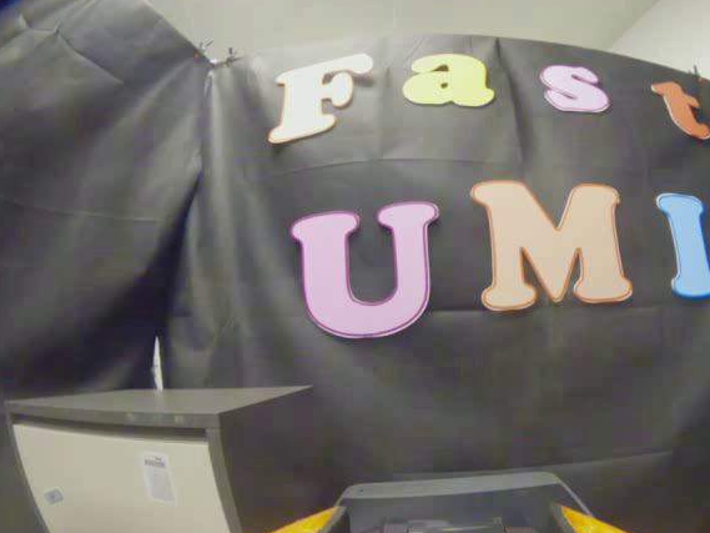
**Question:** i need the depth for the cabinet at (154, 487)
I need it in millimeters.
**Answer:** Somewhere near 316 millimeters.

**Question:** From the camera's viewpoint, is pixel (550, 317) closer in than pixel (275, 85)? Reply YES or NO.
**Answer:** YES.

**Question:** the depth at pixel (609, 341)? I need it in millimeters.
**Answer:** It's about 670 millimeters away.

